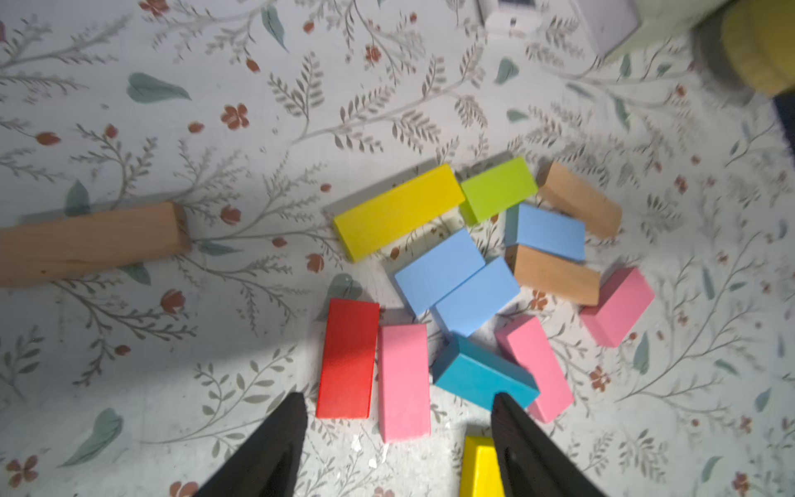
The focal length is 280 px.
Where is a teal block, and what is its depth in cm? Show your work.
Pixel: (482, 373)
Opposite edges: (439, 355), (531, 403)
Apparent size = √((531 - 439)² + (403 - 355)²) = 104 px
Real size ≈ 6.4 cm
Distance from the camera = focal length × real size / apparent size = 280 × 6.4 / 104 = 17.2 cm
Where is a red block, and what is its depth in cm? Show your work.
Pixel: (348, 357)
Opposite edges: (322, 357), (374, 363)
Apparent size = √((374 - 322)² + (363 - 357)²) = 52 px
Real size ≈ 2.9 cm
Distance from the camera = focal length × real size / apparent size = 280 × 2.9 / 52 = 15.6 cm
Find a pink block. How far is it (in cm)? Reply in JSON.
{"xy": [404, 380], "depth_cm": 16.5}
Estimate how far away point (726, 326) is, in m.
0.263
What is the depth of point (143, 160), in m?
0.160
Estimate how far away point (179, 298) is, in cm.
15.3
